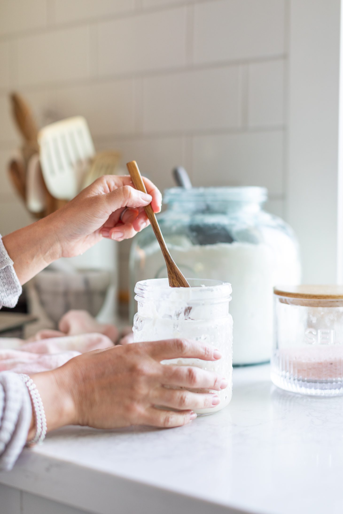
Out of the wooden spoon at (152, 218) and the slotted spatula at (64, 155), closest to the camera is the wooden spoon.
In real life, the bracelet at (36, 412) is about 2 inches long.
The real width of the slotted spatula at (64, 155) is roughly 3 inches.
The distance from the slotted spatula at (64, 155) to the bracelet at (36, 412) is 20 inches.
